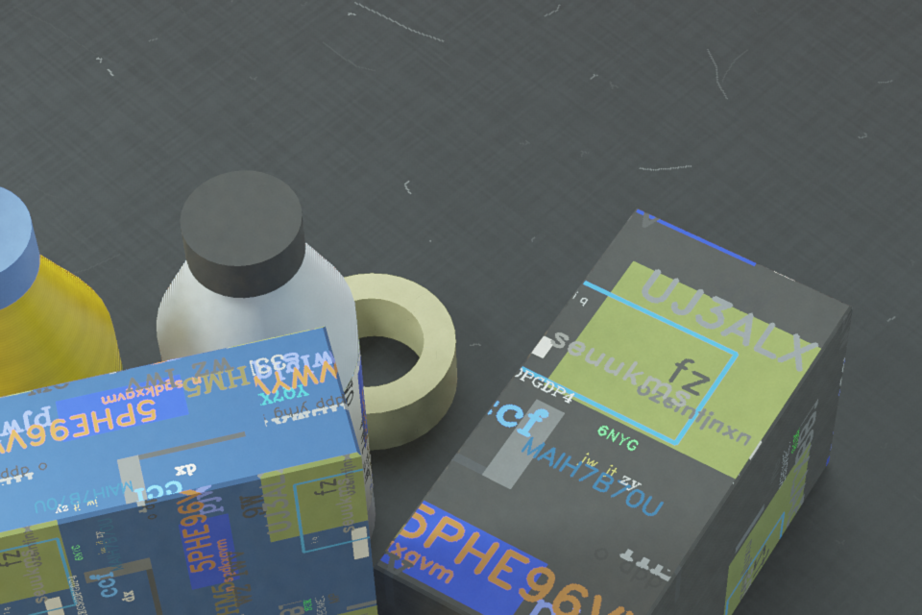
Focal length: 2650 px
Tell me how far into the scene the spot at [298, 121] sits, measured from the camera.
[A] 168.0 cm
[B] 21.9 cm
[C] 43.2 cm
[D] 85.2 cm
D
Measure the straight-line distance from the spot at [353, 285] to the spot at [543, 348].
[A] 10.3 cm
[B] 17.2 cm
A
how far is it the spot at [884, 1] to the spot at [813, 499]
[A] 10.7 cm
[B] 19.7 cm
B
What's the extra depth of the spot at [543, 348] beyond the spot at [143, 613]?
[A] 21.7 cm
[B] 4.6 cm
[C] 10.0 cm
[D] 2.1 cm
C
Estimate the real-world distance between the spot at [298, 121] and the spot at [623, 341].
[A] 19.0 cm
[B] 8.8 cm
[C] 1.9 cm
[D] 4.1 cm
A
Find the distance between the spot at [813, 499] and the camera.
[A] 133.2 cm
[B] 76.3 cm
B
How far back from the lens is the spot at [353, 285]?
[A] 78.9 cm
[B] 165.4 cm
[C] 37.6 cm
A
